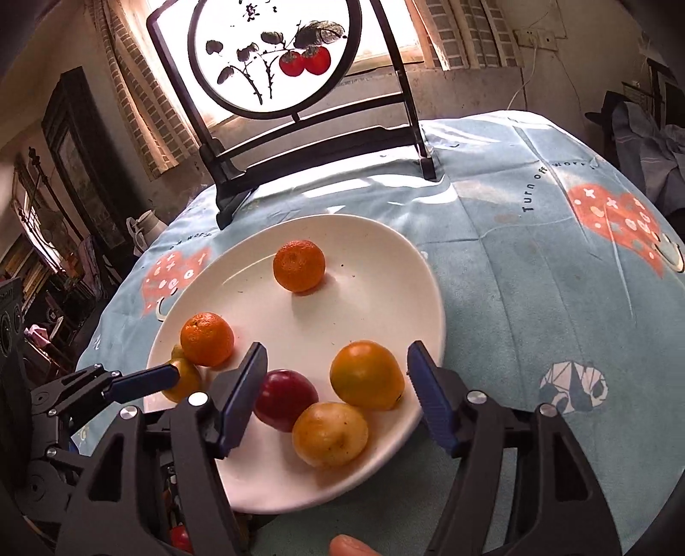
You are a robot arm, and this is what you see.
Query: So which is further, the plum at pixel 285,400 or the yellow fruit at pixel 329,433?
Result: plum
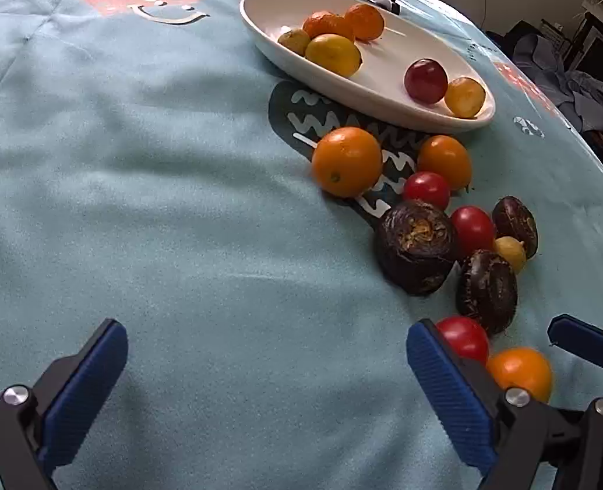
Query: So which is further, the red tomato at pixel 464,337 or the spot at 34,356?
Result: red tomato at pixel 464,337
